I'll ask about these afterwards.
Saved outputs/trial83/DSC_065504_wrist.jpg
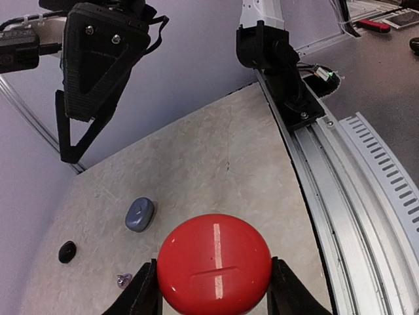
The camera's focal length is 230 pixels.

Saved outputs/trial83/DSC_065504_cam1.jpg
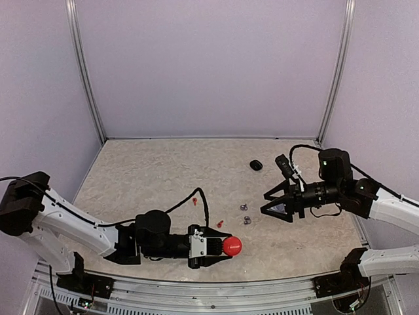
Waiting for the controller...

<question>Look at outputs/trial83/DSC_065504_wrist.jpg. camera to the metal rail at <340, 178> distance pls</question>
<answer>9.8 inches or so.</answer>
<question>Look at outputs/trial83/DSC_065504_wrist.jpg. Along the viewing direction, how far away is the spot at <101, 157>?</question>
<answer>That's 31.8 inches.</answer>
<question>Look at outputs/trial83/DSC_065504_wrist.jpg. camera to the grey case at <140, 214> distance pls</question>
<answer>That's 14.4 inches.</answer>
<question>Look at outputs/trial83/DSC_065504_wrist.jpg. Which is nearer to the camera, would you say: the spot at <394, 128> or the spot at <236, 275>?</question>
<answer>The spot at <236, 275> is closest.</answer>
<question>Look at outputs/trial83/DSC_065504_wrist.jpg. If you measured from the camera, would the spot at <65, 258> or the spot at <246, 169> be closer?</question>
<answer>The spot at <246, 169>, I think.</answer>
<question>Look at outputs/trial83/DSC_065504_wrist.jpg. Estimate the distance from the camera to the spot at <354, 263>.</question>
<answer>It's roughly 7.0 inches from the lens.</answer>
